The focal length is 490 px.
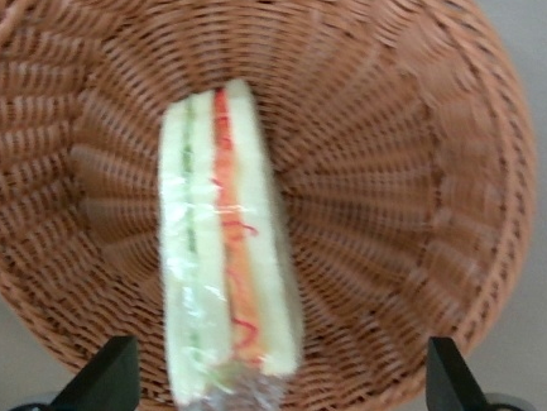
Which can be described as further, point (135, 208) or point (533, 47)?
point (135, 208)

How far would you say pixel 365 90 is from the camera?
258 millimetres

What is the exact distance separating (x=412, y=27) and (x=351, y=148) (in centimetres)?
7.4

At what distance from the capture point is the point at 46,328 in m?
0.295

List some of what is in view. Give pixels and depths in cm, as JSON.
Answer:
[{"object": "sandwich", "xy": [225, 256], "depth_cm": 21.4}, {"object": "reddish-brown wicker basket", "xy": [471, 80], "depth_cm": 21.5}]

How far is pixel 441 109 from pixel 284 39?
9.0 centimetres

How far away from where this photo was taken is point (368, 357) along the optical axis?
29.5 cm

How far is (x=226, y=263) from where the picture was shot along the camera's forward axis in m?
0.212

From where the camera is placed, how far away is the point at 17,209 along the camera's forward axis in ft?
0.947

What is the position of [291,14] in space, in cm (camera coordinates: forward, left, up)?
(25.3, -0.9, 10.0)

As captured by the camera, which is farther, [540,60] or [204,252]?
[540,60]

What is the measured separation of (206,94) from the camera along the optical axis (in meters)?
0.259

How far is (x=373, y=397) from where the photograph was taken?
0.916 feet

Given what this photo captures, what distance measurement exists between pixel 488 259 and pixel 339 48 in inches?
5.29

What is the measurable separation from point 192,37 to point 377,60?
100 mm

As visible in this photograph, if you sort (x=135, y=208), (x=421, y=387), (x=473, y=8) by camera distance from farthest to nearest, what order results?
(x=135, y=208), (x=421, y=387), (x=473, y=8)

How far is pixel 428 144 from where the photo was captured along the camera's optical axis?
0.865 ft

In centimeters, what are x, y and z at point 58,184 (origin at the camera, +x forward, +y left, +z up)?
(30.4, 12.7, 1.3)
